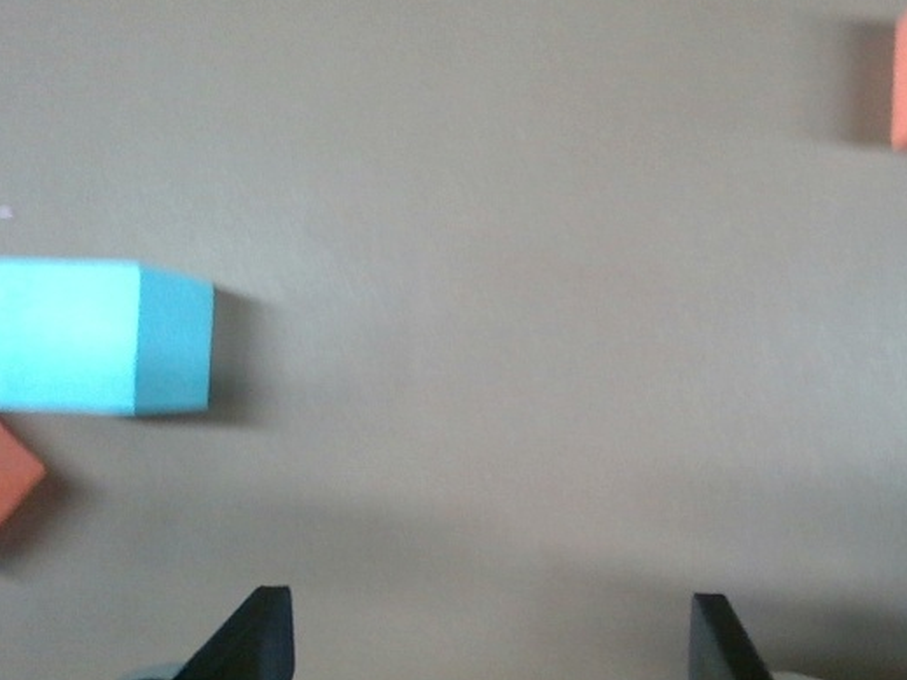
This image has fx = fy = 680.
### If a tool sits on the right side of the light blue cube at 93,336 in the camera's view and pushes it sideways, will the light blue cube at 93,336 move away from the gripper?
Yes.

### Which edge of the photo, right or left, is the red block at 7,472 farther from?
Right.

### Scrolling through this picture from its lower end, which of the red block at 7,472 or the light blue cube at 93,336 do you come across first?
The red block.

